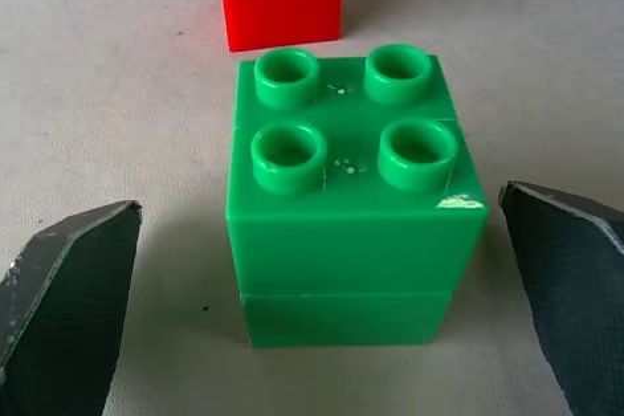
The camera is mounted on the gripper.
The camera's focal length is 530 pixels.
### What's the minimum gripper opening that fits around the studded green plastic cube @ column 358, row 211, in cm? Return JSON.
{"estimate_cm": 3.3}

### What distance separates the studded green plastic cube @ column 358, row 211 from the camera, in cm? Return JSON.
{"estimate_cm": 6.5}

